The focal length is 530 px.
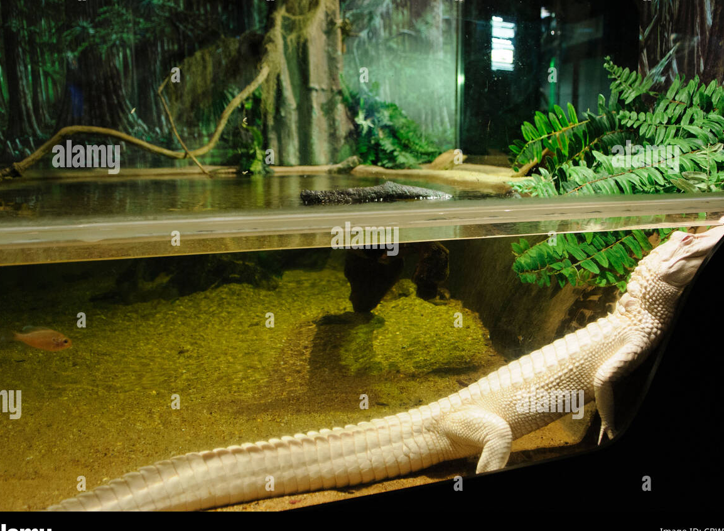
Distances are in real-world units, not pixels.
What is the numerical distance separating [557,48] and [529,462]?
2.89 metres

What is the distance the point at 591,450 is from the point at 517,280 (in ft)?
1.42

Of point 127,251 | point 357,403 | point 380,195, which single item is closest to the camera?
point 127,251

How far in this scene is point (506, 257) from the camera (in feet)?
4.11

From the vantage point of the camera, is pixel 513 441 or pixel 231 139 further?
pixel 231 139

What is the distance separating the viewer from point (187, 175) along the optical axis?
4677 mm

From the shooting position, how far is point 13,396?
41.3 inches

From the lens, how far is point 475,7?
4081 mm

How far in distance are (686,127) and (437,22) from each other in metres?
3.81

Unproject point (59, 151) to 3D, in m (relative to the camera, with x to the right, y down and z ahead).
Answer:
(-2.84, -1.07, 5.02)

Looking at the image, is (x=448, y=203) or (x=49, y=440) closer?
(x=49, y=440)

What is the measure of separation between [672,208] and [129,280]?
123cm

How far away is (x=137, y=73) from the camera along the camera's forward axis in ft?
16.4

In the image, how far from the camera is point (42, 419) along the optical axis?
106 centimetres

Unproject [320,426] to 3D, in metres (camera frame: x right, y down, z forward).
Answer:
(-0.09, 0.36, 1.19)

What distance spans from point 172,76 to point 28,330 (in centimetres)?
473

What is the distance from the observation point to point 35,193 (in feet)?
10.3

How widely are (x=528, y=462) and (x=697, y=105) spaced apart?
1525mm

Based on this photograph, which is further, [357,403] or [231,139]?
[231,139]

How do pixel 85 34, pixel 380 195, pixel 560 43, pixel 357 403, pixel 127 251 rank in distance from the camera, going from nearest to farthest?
pixel 127 251 < pixel 357 403 < pixel 380 195 < pixel 560 43 < pixel 85 34

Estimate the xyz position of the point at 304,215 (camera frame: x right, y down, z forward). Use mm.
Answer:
(-123, -107, 1132)

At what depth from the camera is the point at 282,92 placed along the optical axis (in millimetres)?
5132

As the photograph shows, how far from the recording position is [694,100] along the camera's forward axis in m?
1.97
